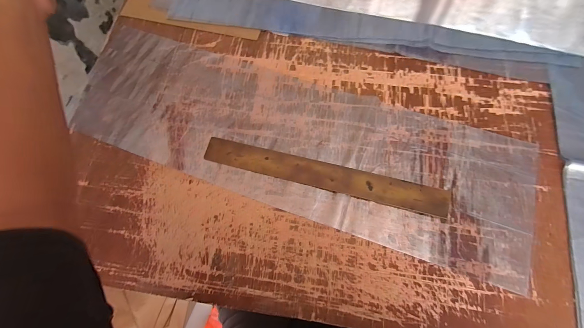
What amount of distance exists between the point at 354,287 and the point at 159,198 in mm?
376

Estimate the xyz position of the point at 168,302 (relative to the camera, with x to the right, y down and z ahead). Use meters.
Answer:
(-0.582, 0.650, 1.152)

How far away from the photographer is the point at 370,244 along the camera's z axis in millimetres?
414

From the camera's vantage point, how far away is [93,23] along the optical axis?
910 millimetres

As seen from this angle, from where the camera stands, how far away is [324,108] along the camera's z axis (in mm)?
497

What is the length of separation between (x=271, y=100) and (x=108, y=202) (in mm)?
364

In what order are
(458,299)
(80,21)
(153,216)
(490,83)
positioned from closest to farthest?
(458,299), (153,216), (490,83), (80,21)

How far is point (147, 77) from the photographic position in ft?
1.762

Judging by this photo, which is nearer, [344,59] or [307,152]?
[307,152]

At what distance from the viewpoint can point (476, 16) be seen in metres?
0.354

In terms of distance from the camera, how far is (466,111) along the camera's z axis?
48.3cm

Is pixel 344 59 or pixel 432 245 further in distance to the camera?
pixel 344 59

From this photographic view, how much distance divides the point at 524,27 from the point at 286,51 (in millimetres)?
397

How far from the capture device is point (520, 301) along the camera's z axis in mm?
381

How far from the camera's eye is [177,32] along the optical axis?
56.8cm

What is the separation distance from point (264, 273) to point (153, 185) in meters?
0.265

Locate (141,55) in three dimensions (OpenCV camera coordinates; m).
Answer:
(-0.343, -0.248, 0.559)

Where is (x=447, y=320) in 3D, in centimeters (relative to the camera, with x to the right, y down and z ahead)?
(24.0, 24.2, 37.8)

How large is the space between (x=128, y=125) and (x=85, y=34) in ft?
2.260

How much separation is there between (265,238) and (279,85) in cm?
31.0

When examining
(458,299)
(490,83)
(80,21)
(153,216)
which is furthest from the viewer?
(80,21)

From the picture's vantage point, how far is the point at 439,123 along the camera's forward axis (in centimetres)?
47.5

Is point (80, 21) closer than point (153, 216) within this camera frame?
No
